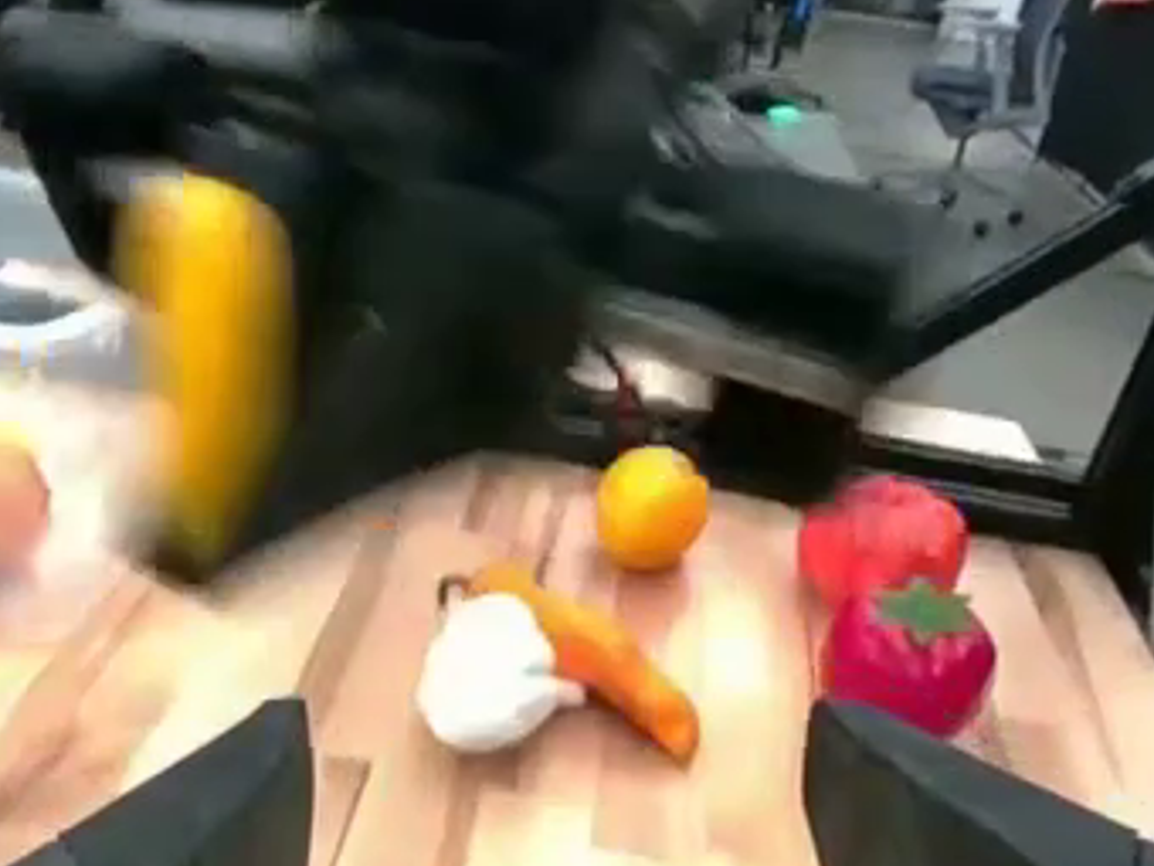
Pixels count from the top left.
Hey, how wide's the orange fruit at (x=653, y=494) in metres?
0.056 m, roughly.
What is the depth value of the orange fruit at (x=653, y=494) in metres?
Estimated at 0.548 m.
